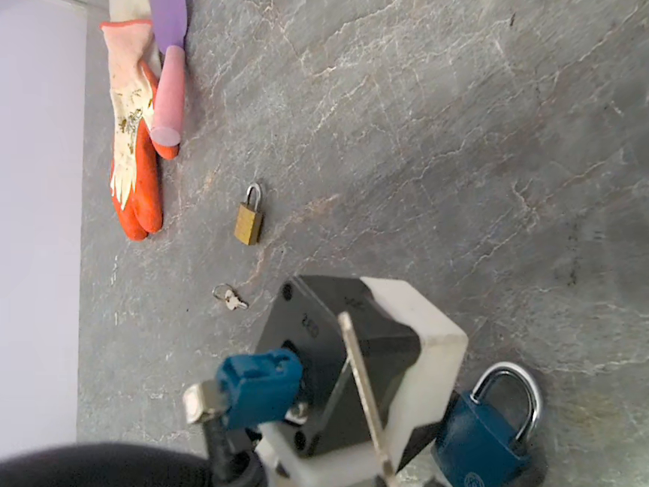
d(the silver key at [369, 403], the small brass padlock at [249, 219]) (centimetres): 29.1
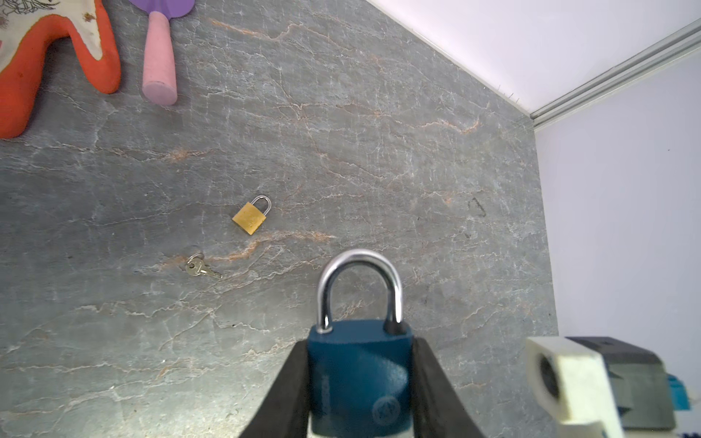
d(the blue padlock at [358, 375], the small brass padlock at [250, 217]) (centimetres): 21.8
